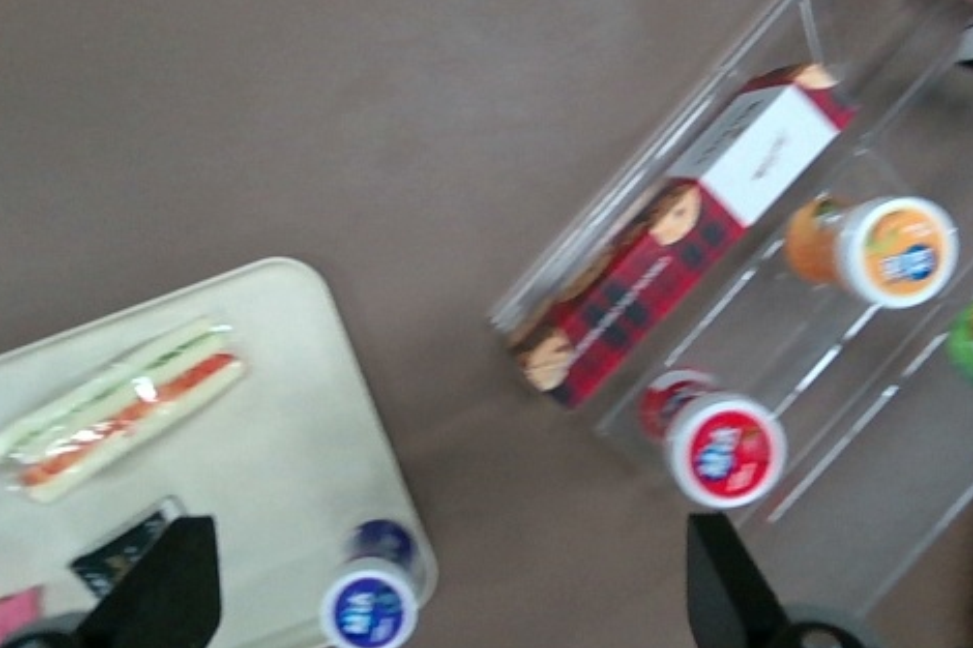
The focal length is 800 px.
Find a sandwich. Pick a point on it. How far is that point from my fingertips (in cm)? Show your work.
Where the fingertips would meet: at (459, 521), depth ≈ 15.5 cm
Sandwich: at (121, 413), depth ≈ 47.7 cm
Forward = object depth - fingertip depth = 47.7 - 15.5 = 32.2 cm
Right of the fingertips ≈ -22.4 cm
Down from the fingertips ≈ 4.6 cm
Straight-line distance = sqrt(forward^2 + right^2 + down^2) = sqrt(32.2^2 + (-22.4)^2 + 4.6^2) = 39.5 cm
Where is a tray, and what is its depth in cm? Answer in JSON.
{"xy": [284, 454], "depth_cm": 54.7}
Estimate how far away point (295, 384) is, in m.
0.545
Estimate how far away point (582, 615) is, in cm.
57.0
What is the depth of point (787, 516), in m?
0.576
